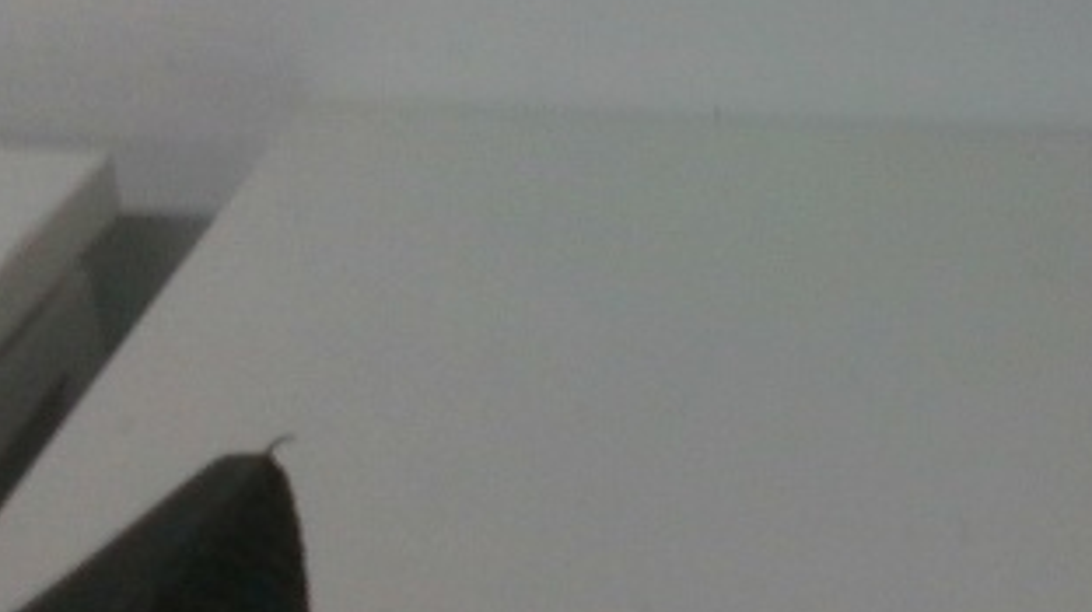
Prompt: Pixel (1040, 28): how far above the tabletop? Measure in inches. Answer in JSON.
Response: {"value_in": 1.5}

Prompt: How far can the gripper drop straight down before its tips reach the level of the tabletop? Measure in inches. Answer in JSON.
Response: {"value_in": 7.5}

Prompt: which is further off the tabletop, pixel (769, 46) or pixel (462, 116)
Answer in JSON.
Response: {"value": "pixel (769, 46)"}

